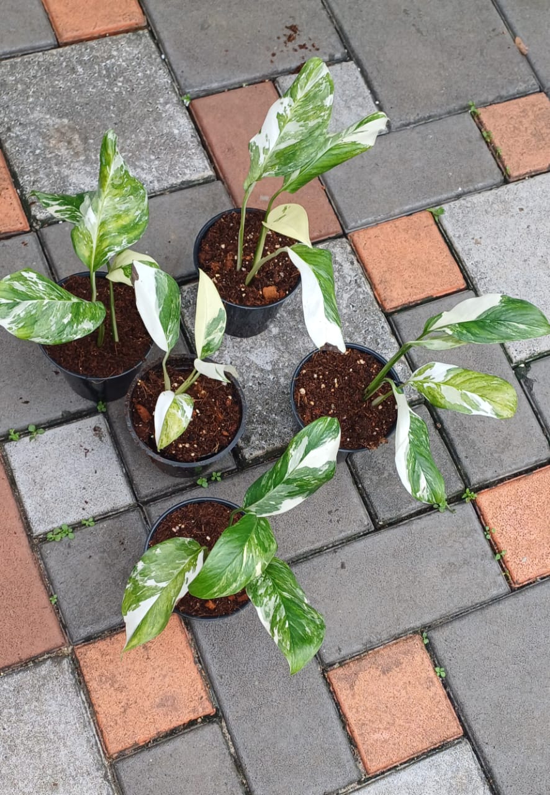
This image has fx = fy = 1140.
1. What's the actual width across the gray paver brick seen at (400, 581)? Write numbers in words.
Four inches
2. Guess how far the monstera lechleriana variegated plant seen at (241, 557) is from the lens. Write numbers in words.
Thirty-three inches
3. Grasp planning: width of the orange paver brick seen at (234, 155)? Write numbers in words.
Four inches
